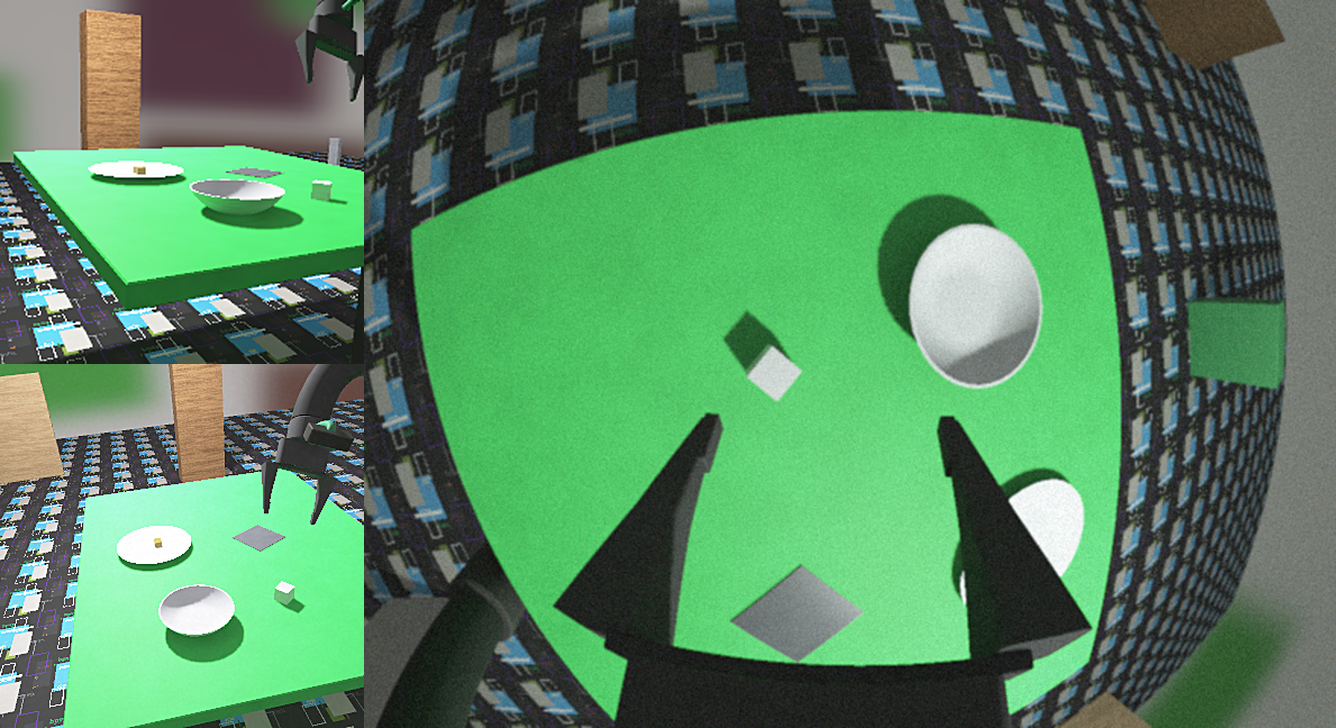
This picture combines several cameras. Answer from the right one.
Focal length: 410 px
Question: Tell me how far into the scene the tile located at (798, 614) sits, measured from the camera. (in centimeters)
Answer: 36.9

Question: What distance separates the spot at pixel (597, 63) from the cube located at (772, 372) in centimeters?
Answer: 106.1

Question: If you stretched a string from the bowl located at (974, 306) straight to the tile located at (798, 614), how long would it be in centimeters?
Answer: 37.0

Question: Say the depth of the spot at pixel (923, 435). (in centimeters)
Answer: 38.9

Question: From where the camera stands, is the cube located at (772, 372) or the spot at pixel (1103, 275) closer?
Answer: cube located at (772, 372)

